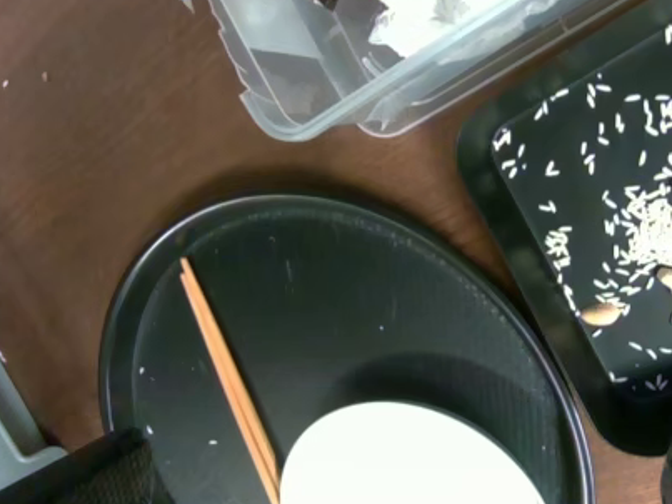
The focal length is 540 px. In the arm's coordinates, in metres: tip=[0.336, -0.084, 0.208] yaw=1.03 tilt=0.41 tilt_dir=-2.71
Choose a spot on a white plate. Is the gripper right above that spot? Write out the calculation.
White plate: at (406, 493)
Where the gripper would land: (540, 251)
Gap right in the image ≈ -0.077 m
Gap up in the image ≈ -0.164 m
Image right, in the arm's axes = (cos(yaw), sin(yaw)) = (cos(1.03), sin(1.03)) = (0.515, 0.857)
Image up, in the arm's axes = (-sin(yaw), cos(yaw)) = (-0.857, 0.515)
Move = gap right × image right + gap up × image up = -0.077 × (0.515, 0.857) + (-0.164) × (-0.857, 0.515) = (0.101, -0.150) m
Goal = tip + move = (0.336, -0.084) + (0.101, -0.150) = (0.437, -0.234) m
Distance to move = √(0.101² + (-0.150)²) = 0.181 m
Lined up (within 0.02 m)? 0.181 ≥ 0.02, so no
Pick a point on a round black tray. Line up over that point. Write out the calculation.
Round black tray: at (362, 319)
Where the gripper would land: (540, 251)
Gap right in the image ≈ -0.106 m
Gap up in the image ≈ -0.050 m
Image right, in the arm's axes = (cos(yaw), sin(yaw)) = (cos(1.03), sin(1.03)) = (0.515, 0.857)
Image up, in the arm's axes = (-sin(yaw), cos(yaw)) = (-0.857, 0.515)
Move = gap right × image right + gap up × image up = -0.106 × (0.515, 0.857) + (-0.050) × (-0.857, 0.515) = (-0.012, -0.117) m
Goal = tip + move = (0.336, -0.084) + (-0.012, -0.117) = (0.324, -0.201) m
Distance to move = √((-0.012)² + (-0.117)²) = 0.118 m
Already lined up (within 0.02 m)? 0.118 ≥ 0.02, so no
